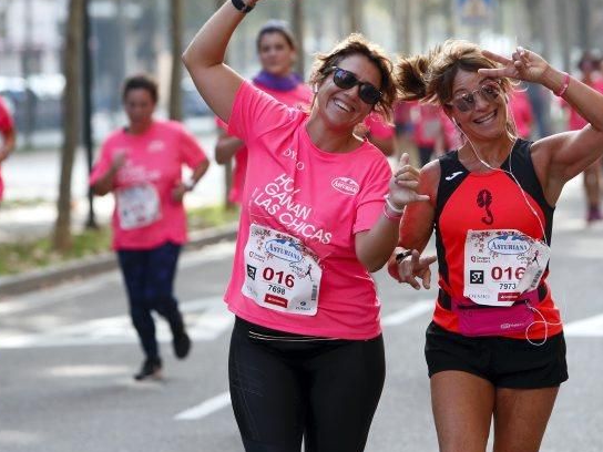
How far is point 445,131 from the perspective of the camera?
2005 centimetres

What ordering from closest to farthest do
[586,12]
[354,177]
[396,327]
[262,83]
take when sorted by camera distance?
[354,177] → [262,83] → [396,327] → [586,12]

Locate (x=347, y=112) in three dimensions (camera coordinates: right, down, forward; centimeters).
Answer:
(14, -34, 552)

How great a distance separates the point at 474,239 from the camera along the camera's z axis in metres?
5.57

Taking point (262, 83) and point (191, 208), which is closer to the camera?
point (262, 83)

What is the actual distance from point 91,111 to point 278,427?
1780cm

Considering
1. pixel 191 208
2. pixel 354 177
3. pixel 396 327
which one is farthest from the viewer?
pixel 191 208

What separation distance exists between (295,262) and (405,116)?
25967mm

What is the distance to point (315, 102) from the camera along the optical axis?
571 cm

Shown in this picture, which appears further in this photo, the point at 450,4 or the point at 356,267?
the point at 450,4

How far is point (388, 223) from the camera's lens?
526cm

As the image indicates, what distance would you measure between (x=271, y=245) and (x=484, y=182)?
678mm

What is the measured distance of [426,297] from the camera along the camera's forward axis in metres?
14.7

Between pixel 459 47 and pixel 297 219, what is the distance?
2.43 feet

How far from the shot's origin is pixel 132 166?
1068 cm

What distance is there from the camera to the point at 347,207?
546cm

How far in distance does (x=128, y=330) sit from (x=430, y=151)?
35.6 feet

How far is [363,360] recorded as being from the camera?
5535 millimetres

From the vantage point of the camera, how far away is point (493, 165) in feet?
18.4

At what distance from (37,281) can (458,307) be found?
11345 mm

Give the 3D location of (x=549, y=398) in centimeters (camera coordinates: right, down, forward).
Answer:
(75, 52, 555)

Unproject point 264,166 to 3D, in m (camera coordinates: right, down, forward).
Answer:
(-0.11, -0.18, 5.62)
